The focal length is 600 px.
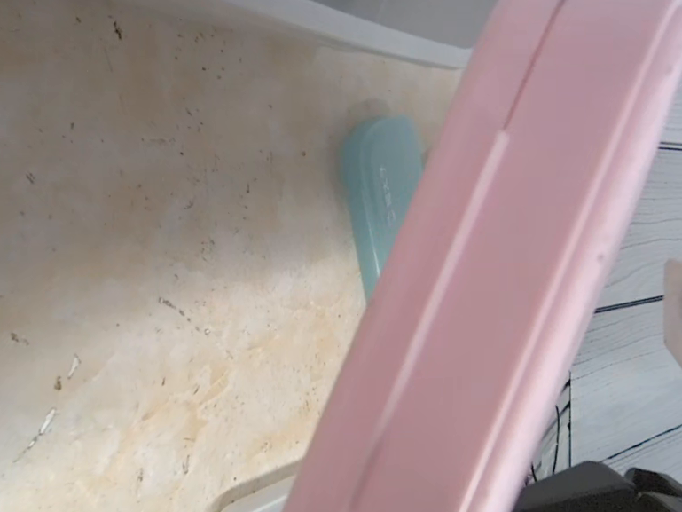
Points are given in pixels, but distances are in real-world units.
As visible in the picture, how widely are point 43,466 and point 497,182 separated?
0.21m

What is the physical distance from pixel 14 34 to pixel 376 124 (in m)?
0.22

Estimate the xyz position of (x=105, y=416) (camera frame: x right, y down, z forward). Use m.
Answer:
(-0.097, 0.062, 0.242)

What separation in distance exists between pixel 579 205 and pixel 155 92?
211 mm

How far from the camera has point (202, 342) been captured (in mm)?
285

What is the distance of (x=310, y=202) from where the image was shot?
1.135 ft

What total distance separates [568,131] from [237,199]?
0.753ft

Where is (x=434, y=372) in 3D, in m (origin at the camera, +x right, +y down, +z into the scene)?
(0.013, 0.015, 0.085)

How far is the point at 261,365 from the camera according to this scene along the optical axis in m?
0.32

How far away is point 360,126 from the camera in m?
0.37

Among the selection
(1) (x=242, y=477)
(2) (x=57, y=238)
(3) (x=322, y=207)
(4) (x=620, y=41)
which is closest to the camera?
(4) (x=620, y=41)

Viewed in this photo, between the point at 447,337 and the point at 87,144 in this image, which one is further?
the point at 87,144

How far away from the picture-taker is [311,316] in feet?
1.16

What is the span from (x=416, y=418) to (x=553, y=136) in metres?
0.04

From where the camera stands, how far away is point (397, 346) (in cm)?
8.6

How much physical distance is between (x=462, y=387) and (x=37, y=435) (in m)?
0.19

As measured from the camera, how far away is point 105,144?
23.3 centimetres

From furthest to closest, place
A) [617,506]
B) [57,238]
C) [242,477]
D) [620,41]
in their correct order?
[242,477] → [57,238] → [617,506] → [620,41]

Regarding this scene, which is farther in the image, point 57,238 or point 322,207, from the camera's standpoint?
point 322,207

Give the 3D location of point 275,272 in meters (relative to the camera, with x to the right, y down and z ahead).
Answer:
(-0.036, 0.009, 0.325)

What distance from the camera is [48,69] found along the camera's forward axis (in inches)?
8.31

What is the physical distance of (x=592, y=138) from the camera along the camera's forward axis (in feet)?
0.27

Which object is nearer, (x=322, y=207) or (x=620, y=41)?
(x=620, y=41)
